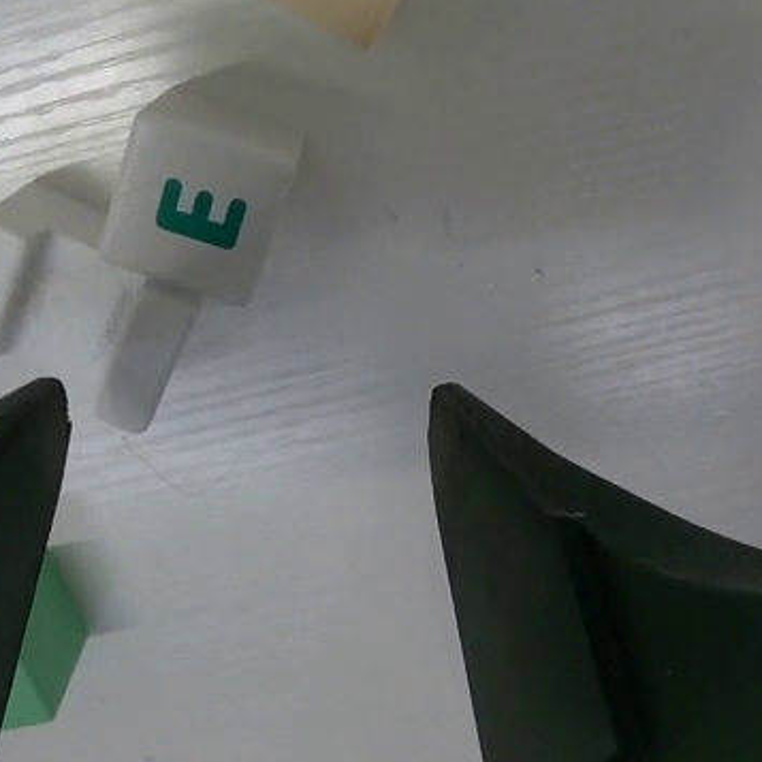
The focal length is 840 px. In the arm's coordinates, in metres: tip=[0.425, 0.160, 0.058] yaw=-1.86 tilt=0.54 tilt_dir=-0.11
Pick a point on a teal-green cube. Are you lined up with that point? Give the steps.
Teal-green cube: pixel (56, 630)
Where the gripper would land: (272, 319)
Offset right in the image ≈ -0.054 m
Offset up in the image ≈ -0.082 m
Image right, in the arm's axes = (cos(yaw), sin(yaw)) = (cos(-1.86), sin(-1.86)) = (-0.285, -0.958)
Image up, in the arm's axes = (-sin(yaw), cos(yaw)) = (0.958, -0.285)
Move = offset right * image right + offset up * image up = -0.054 * (-0.285, -0.958) + (-0.082) * (0.958, -0.285) = (-0.063, 0.075) m
Target = tip + move = (0.425, 0.160) + (-0.063, 0.075) = (0.362, 0.235) m
Distance to move = sqrt((-0.063)^2 + 0.075^2) = 0.098 m
Lined up (within 0.02 m)? 0.098 >= 0.02, so no
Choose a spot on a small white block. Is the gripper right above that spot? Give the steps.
Small white block: pixel (156, 327)
Where the gripper would land: (272, 319)
Offset right in the image ≈ -0.019 m
Offset up in the image ≈ 0.008 m
Image right, in the arm's axes = (cos(yaw), sin(yaw)) = (cos(-1.86), sin(-1.86)) = (-0.285, -0.958)
Image up, in the arm's axes = (-sin(yaw), cos(yaw)) = (0.958, -0.285)
Move = offset right * image right + offset up * image up = -0.019 * (-0.285, -0.958) + 0.008 * (0.958, -0.285) = (0.013, 0.016) m
Target = tip + move = (0.425, 0.160) + (0.013, 0.016) = (0.438, 0.176) m
Distance to move = sqrt(0.013^2 + 0.016^2) = 0.021 m
Lined up (within 0.02 m)? 0.021 >= 0.02, so no
